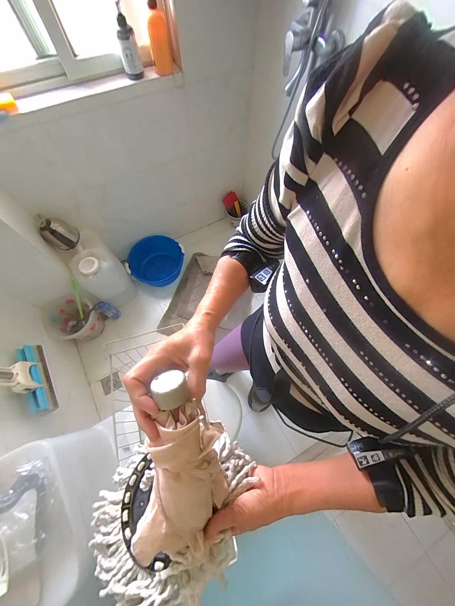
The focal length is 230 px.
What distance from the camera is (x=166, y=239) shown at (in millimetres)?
1597

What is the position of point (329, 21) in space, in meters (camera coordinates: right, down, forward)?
(0.306, -0.842, 0.684)

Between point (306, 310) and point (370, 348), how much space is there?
0.076 metres

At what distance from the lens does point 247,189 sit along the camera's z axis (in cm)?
168.2

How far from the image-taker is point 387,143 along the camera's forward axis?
0.532 feet

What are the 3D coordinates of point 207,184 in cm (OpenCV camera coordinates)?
(-13.0, -78.8, 151.6)

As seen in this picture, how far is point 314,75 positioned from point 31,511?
0.919 meters

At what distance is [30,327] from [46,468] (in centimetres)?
85.7

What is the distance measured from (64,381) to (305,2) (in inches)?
70.65

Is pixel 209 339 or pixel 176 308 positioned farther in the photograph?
pixel 176 308

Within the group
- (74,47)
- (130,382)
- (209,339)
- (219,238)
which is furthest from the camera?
(219,238)

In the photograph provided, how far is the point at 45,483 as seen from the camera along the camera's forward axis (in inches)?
22.27

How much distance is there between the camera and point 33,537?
1.701 feet

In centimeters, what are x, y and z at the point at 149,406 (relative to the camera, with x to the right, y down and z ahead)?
(-8.4, 11.2, 24.8)

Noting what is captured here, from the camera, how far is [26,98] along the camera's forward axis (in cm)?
94.0

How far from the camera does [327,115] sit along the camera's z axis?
0.179 m

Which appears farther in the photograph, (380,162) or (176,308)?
(176,308)

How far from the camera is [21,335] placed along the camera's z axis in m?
1.136

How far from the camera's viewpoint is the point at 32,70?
2.881 ft

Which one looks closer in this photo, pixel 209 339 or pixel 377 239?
pixel 377 239

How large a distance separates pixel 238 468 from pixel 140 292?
4.398 ft

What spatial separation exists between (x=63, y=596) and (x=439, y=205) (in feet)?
3.215

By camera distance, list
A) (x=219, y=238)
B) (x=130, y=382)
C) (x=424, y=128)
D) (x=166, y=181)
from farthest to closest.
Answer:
1. (x=219, y=238)
2. (x=166, y=181)
3. (x=130, y=382)
4. (x=424, y=128)
